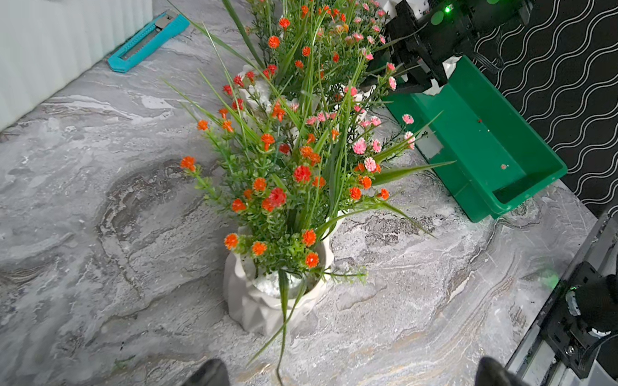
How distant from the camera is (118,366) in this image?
0.26 metres

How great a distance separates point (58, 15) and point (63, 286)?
236 mm

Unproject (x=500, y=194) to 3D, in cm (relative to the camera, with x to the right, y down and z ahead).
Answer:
(34.2, 0.1, 50.2)

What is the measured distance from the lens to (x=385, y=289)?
34.8cm

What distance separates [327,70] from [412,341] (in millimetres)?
279

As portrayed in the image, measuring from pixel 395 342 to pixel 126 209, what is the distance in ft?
0.98

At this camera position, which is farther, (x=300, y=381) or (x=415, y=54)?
(x=415, y=54)

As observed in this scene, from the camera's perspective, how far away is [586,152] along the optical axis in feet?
1.90

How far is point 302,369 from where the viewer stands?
0.28 m

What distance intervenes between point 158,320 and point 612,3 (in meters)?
0.81

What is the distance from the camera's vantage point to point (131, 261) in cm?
30.1

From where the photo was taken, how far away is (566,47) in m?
0.56

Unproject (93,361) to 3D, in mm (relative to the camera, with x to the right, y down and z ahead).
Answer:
(-159, 120, 255)

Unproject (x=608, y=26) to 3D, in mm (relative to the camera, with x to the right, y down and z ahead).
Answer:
(548, -286, 496)

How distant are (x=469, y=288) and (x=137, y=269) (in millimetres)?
377

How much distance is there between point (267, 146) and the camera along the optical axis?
0.19 metres

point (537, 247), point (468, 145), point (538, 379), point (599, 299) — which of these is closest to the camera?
point (538, 379)

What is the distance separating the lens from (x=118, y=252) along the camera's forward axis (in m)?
0.30

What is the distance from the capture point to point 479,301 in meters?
0.37

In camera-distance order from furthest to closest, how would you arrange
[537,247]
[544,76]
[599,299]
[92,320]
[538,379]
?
[544,76] → [537,247] → [599,299] → [538,379] → [92,320]

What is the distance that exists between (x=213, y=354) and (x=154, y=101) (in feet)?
0.95

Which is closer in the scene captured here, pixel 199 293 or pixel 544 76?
pixel 199 293

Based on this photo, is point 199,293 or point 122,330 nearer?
point 122,330
